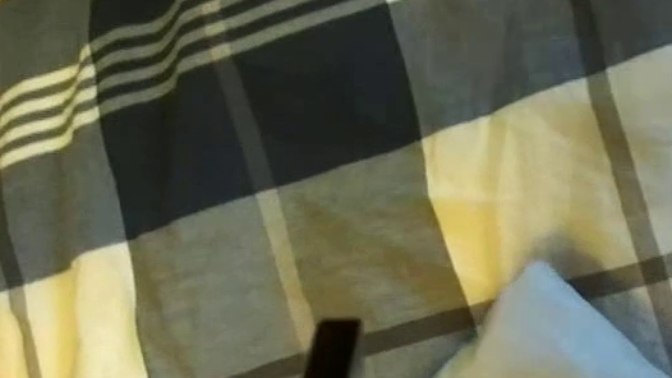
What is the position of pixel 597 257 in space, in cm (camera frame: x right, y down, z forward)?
(10.0, 2.6, 35.1)

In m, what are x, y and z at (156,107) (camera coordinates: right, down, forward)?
(-0.081, -0.037, 0.447)

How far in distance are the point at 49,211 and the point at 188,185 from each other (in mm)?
84

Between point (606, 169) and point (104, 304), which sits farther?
point (104, 304)

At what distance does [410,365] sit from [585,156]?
4.48 inches

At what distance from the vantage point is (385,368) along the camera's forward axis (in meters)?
0.39

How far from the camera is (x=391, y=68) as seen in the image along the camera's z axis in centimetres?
39.6

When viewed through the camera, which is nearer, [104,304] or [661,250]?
[661,250]

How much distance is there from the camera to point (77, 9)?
48.4 centimetres

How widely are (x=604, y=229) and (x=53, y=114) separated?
27.7 centimetres

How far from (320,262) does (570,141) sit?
0.12 meters

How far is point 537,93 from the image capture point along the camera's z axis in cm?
36.5

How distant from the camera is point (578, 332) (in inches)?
12.08

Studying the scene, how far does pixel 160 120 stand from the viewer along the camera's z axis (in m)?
0.45

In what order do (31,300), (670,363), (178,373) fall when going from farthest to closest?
(31,300) → (178,373) → (670,363)

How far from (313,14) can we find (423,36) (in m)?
0.05

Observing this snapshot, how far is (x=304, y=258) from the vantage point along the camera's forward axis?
41.0cm

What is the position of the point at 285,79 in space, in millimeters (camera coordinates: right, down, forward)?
(-21, -47, 417)

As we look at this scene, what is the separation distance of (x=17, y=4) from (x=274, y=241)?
0.669ft

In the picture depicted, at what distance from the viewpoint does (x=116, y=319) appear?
1.453ft

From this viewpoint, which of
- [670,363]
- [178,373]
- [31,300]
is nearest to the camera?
[670,363]

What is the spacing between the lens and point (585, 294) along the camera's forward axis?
0.35 m

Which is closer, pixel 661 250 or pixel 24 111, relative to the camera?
pixel 661 250
